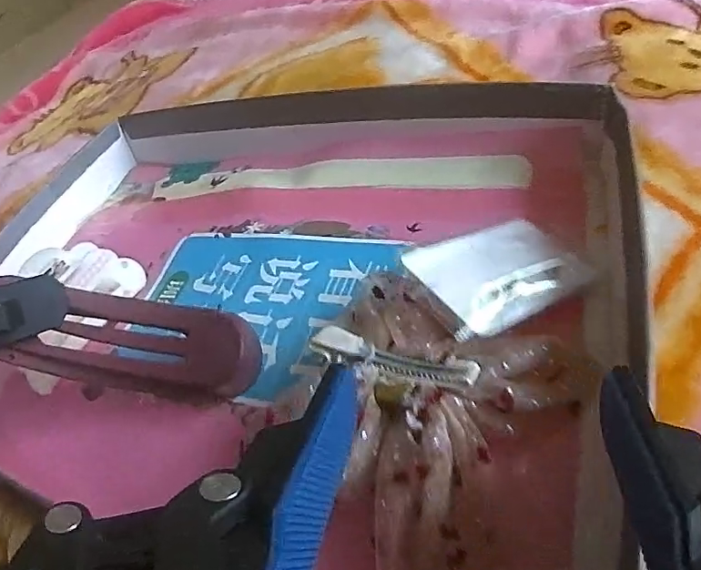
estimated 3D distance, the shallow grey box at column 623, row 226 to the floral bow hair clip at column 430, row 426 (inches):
4
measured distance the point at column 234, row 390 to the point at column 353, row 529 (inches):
3
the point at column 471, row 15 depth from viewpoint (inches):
17
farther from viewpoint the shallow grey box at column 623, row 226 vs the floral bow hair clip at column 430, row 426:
shallow grey box
